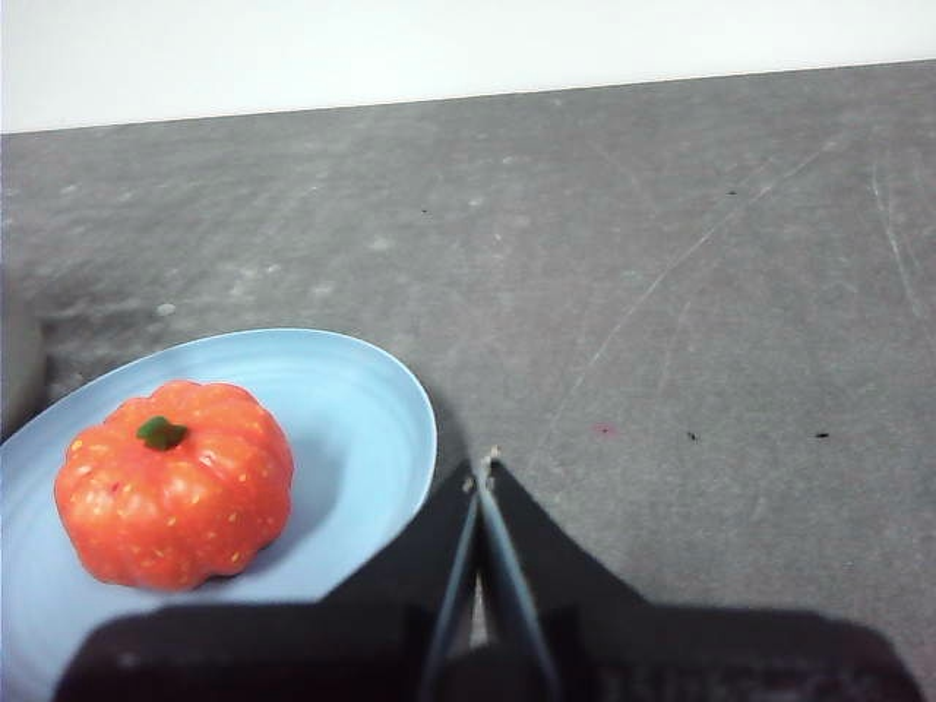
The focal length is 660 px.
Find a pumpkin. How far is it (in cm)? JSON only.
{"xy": [173, 489], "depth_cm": 22.4}
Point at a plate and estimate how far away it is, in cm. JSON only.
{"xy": [353, 413], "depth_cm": 31.8}
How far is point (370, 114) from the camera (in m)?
0.721
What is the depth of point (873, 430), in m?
0.277
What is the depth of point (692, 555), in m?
0.241
